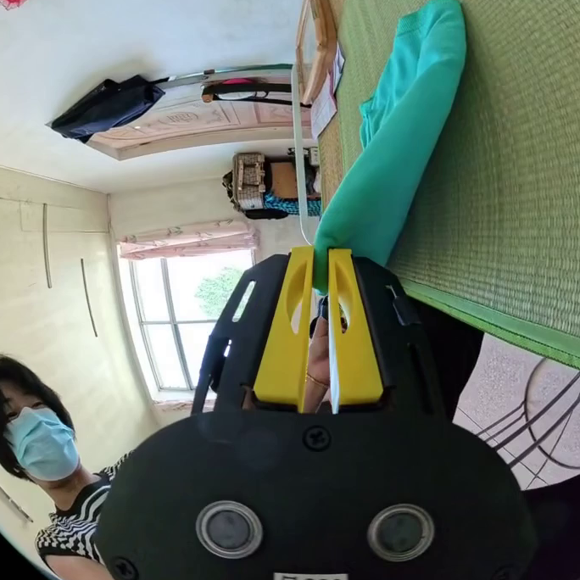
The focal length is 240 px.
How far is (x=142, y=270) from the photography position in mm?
3782

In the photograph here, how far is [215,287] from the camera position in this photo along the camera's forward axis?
387.5 centimetres

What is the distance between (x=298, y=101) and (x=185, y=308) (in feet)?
12.254

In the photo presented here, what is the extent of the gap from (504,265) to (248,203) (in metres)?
2.862

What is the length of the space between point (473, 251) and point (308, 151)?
2.656 meters

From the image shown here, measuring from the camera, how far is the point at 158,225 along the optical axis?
348.4cm

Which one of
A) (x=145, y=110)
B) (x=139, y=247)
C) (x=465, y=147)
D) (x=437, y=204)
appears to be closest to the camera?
(x=465, y=147)

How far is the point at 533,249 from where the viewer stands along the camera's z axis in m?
0.160

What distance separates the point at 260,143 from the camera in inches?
90.29

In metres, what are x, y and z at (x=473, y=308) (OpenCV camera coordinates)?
(0.241, 0.032, 0.259)

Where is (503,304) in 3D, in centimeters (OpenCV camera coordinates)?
(24.6, 2.7, 20.9)

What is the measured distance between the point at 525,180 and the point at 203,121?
95.55 inches

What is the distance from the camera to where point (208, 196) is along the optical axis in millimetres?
3375

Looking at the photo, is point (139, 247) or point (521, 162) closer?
point (521, 162)

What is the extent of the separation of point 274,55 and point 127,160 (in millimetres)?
2215

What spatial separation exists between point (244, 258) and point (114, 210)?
2.482 meters

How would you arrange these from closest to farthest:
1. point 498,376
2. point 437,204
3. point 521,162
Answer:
point 521,162 < point 437,204 < point 498,376

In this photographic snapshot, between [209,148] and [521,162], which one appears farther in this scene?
[209,148]

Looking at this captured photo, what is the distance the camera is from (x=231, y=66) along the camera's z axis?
1.039 metres

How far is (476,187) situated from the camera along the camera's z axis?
0.219 meters

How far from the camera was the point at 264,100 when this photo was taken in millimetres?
1276

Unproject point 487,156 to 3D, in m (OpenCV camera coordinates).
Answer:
(0.234, -0.153, 0.190)

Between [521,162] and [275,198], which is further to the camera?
[275,198]
